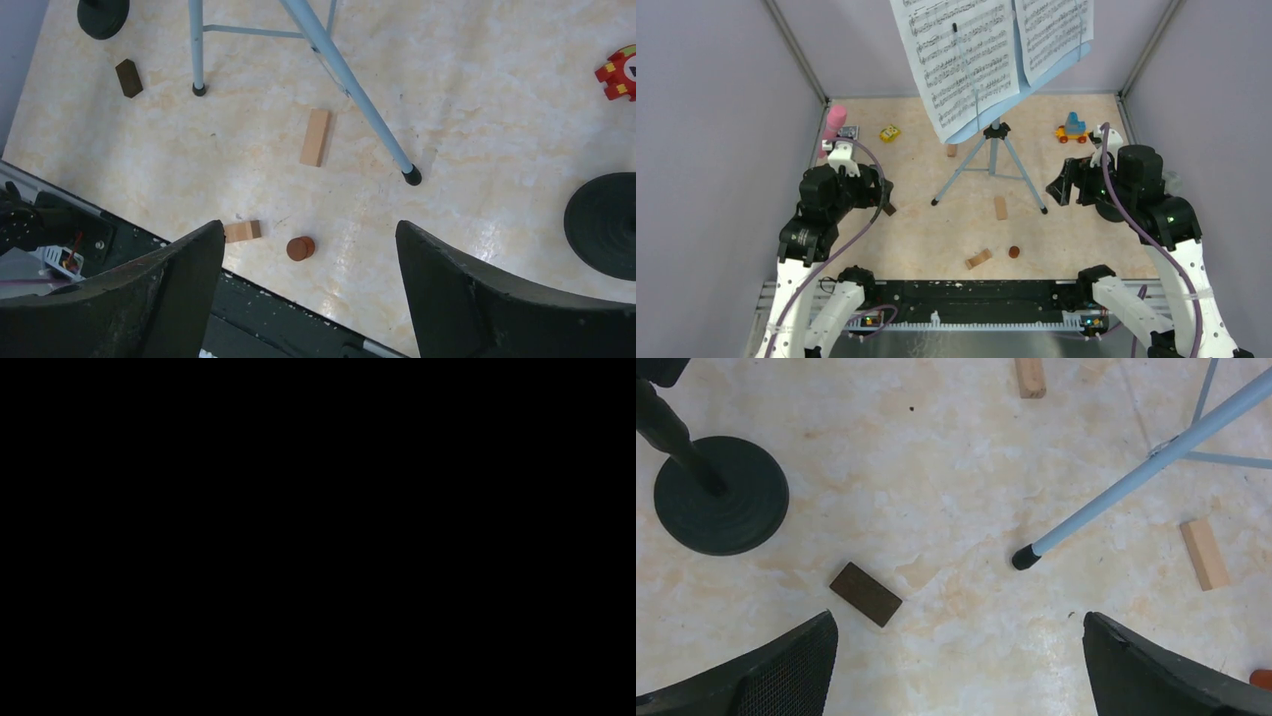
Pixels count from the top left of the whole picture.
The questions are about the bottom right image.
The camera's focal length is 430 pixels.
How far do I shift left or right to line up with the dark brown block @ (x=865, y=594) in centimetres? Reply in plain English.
Seen from the wrist camera, the dark brown block @ (x=865, y=594) is offset from the fingertips by 8.4 cm to the left.
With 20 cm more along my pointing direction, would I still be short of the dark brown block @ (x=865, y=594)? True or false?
False
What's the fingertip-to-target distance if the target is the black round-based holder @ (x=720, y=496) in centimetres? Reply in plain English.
Right now, the black round-based holder @ (x=720, y=496) is 31.2 cm from the gripper tips.
